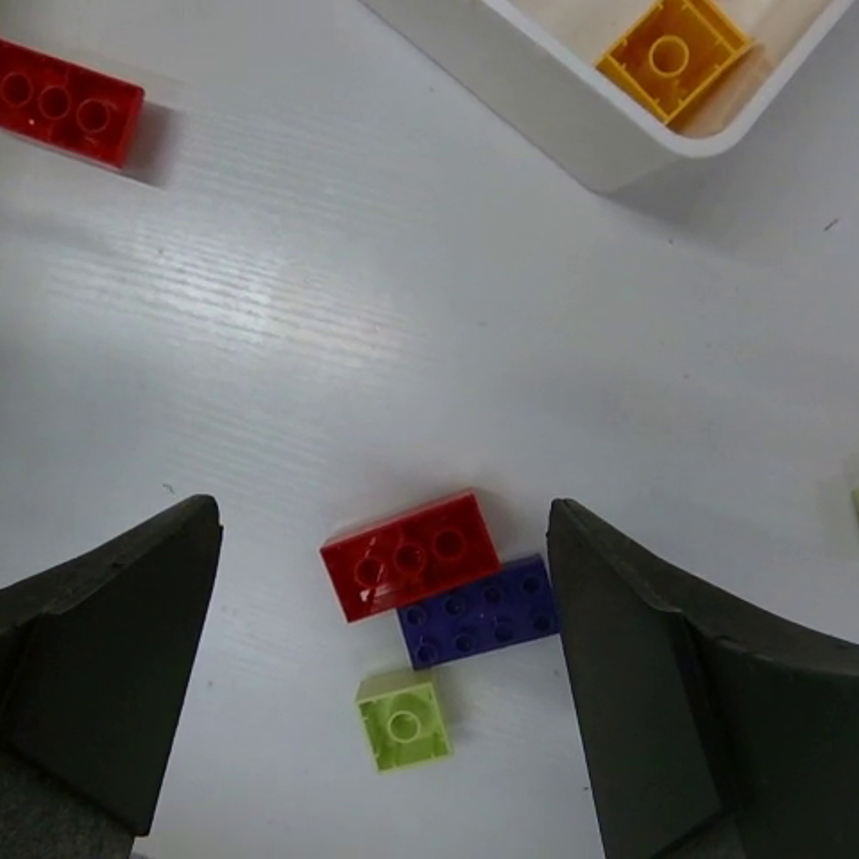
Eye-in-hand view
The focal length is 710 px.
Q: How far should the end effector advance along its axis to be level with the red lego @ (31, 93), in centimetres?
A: I'd say 18.5 cm.
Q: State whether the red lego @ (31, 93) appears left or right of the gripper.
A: Left, no doubt.
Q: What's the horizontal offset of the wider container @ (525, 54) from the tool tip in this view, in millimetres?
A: Probably 39 mm right.
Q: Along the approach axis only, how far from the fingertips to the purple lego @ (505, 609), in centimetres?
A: 4.3 cm forward.
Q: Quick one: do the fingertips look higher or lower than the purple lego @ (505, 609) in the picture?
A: The fingertips are higher in the picture.
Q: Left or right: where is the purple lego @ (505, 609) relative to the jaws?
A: Right.
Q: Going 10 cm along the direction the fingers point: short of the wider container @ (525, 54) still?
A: yep
